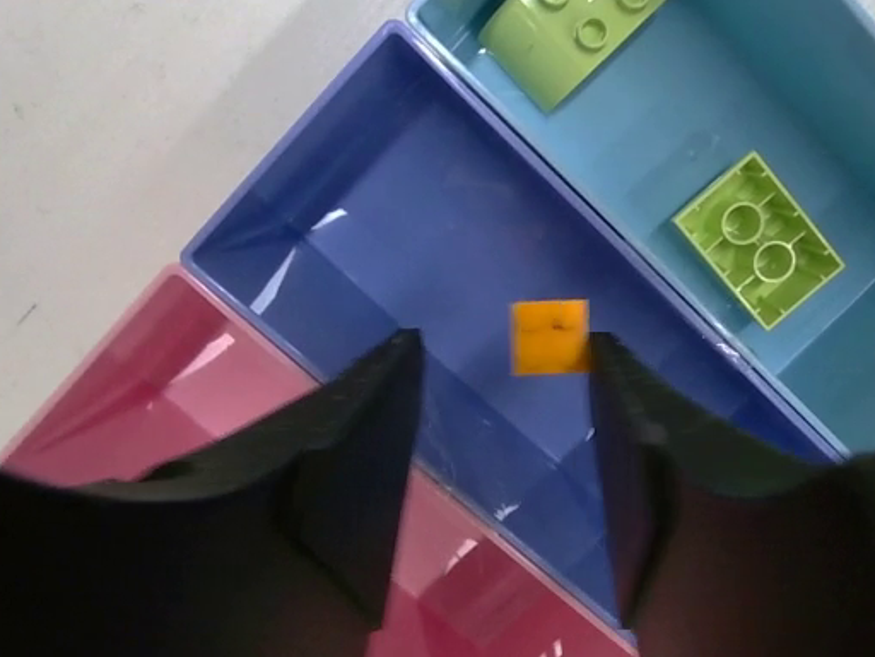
1. Must the end effector translate rightward to align with the bins @ <342, 180>?
no
2. Is the bricks @ <576, 7> sitting left or right of the fingertips?
right
3. Approach-axis distance from fingertips to the bins @ <342, 180>, please. I need it in cm.
roughly 7.5 cm
